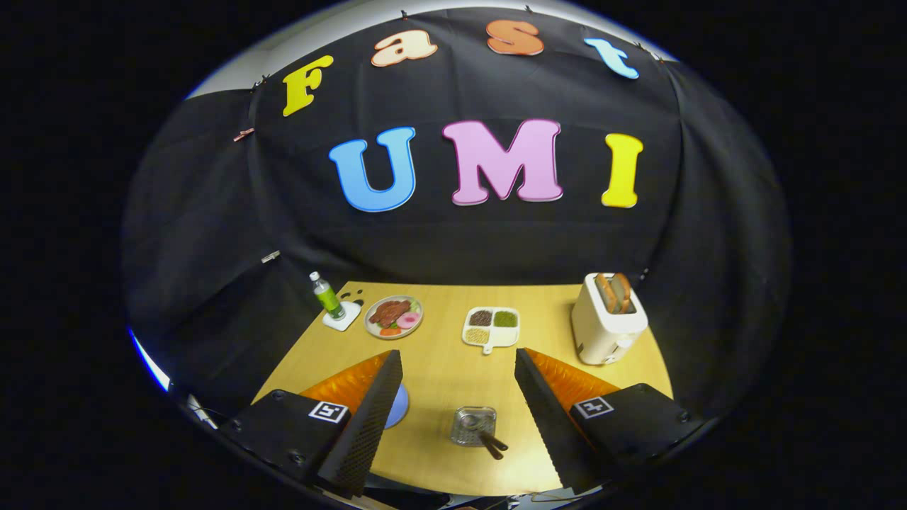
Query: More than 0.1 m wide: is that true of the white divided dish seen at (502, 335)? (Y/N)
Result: Y
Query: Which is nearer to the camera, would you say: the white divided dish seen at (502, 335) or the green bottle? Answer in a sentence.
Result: Of the white divided dish seen at (502, 335) and the green bottle, nearest the camera position is the white divided dish.
